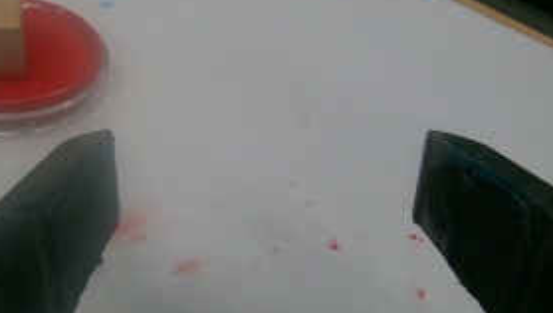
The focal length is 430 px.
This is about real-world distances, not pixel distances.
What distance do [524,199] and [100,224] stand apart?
0.255ft

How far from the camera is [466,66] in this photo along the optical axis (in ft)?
1.066

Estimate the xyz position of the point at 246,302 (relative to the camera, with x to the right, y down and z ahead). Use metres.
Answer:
(-0.010, 0.049, 0.147)

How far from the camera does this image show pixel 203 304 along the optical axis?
5.54 inches

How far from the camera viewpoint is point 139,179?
164mm

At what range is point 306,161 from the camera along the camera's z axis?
7.97 inches

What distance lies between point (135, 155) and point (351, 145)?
10.7 cm

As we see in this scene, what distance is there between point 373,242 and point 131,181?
0.101 m

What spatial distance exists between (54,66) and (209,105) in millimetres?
71

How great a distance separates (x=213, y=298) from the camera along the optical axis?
143 mm

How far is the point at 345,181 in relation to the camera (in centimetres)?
20.3

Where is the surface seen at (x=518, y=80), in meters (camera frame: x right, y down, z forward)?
(0.178, -0.057, 0.336)

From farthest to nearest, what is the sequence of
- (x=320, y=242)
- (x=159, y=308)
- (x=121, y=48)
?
(x=121, y=48) → (x=320, y=242) → (x=159, y=308)

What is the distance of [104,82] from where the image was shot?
193 millimetres

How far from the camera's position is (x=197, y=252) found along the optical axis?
152 mm

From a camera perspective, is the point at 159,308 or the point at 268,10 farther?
the point at 268,10

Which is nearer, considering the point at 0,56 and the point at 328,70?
the point at 0,56

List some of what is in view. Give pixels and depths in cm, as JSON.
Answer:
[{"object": "dish", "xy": [64, 58], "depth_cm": 17.4}]
